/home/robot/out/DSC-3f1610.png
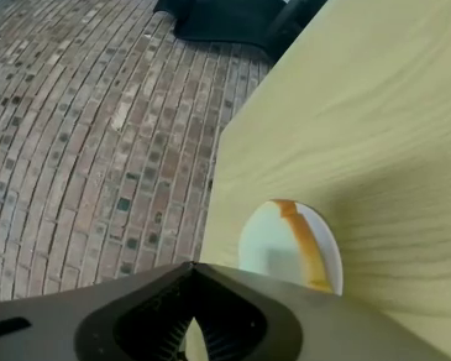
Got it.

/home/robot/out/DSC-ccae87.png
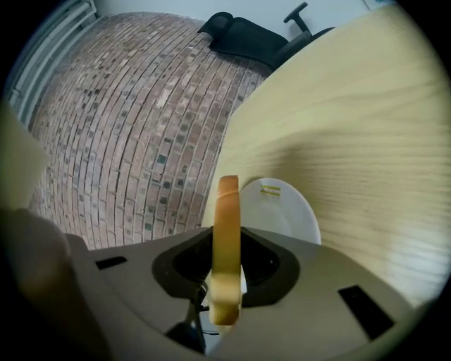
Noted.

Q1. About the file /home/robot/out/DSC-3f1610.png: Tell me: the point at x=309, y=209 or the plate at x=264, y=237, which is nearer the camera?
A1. The point at x=309, y=209 is in front.

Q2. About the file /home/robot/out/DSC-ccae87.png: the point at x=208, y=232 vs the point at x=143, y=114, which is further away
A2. The point at x=143, y=114, it's more distant.

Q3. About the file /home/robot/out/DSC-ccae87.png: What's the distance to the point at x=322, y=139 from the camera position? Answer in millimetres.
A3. I'd say 84 mm.

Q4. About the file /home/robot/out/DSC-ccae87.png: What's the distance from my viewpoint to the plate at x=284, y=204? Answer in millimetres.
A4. 104 mm or so.

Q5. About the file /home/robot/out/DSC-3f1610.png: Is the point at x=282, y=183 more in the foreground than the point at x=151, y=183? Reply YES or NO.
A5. YES

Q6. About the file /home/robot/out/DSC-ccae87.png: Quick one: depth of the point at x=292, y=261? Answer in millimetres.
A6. About 45 mm.

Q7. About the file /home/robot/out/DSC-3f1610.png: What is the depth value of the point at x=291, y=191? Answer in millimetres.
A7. About 221 mm.

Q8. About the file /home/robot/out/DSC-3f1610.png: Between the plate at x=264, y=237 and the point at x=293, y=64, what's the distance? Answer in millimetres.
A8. 260 mm

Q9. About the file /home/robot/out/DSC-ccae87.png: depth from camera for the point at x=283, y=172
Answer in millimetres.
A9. Maybe 125 mm.

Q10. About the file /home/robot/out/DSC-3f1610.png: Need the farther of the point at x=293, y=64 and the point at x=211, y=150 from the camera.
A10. Looks like the point at x=211, y=150.

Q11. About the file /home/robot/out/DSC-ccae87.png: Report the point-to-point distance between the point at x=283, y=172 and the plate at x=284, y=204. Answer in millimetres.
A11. Around 42 mm.

